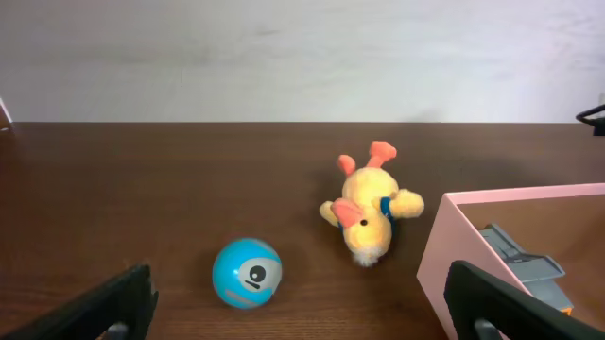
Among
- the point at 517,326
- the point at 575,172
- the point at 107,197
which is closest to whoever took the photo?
the point at 517,326

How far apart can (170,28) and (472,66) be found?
55.5 centimetres

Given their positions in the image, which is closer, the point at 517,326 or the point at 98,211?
the point at 517,326

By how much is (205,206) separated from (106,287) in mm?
323

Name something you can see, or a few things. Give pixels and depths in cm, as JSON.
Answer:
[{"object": "yellow plush duck", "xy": [368, 212], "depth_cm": 31.3}]

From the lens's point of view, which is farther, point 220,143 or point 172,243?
point 220,143

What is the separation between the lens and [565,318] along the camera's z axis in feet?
0.197

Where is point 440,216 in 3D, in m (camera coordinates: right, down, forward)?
(0.112, 0.037, 0.249)

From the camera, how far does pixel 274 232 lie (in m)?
0.352

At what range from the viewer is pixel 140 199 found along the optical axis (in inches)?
15.62

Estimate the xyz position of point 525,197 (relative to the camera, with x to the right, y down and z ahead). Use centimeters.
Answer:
(18.3, 2.2, 25.1)

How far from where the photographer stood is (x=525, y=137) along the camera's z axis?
590 mm

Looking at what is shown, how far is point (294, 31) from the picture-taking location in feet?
1.756

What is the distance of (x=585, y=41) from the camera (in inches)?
22.46

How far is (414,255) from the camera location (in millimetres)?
328

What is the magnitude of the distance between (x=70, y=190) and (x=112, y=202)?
0.246 ft

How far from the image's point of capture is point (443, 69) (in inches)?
22.92

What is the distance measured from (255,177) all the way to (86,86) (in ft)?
1.280
